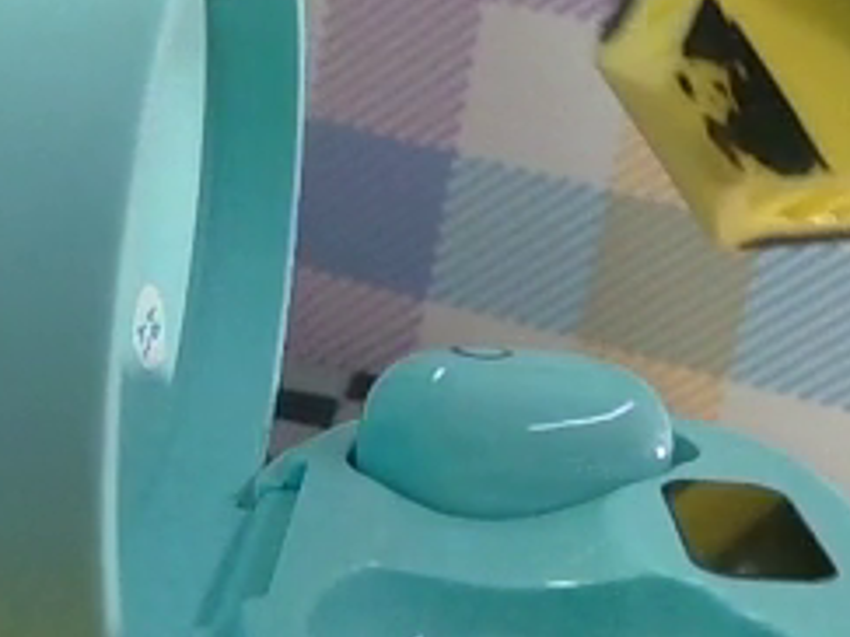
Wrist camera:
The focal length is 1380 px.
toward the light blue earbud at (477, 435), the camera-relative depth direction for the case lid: farther
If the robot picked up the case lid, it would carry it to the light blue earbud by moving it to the right in the frame.
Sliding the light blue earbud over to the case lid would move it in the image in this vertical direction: up.
